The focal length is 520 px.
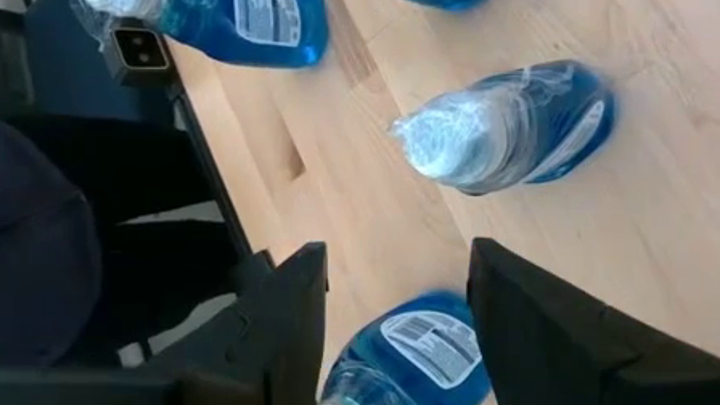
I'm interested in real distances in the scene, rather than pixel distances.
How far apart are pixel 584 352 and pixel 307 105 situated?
1.151 ft

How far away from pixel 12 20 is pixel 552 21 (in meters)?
1.401

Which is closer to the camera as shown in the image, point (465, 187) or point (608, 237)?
point (465, 187)

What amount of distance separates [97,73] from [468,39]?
976mm

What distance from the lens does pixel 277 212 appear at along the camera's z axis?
431mm

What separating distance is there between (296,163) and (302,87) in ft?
0.194

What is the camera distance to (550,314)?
0.239ft

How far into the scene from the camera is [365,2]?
0.355 metres

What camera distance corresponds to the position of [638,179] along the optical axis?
282mm

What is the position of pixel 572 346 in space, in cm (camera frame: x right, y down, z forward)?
(2.7, 1.8, 6.7)

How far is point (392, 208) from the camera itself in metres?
0.370

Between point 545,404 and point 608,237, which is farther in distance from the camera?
point 608,237

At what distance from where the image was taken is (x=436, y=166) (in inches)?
6.27

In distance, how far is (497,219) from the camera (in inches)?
12.95

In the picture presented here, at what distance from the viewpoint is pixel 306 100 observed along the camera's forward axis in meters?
0.397

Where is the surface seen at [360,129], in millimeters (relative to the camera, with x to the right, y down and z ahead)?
(0, -53, 373)

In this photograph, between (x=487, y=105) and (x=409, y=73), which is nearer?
(x=487, y=105)
